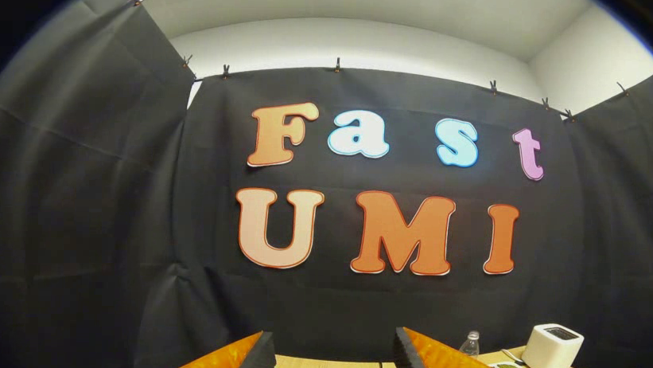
estimated 3D distance, the spot at (308,303) to the spot at (218,86) ... 1080 millimetres
camera depth of the spot at (308,303) ... 712 millimetres
the spot at (315,194) range from camera ... 828 millimetres
distance camera to the spot at (288,276) ... 743 millimetres
depth of the spot at (496,57) ... 1241 millimetres
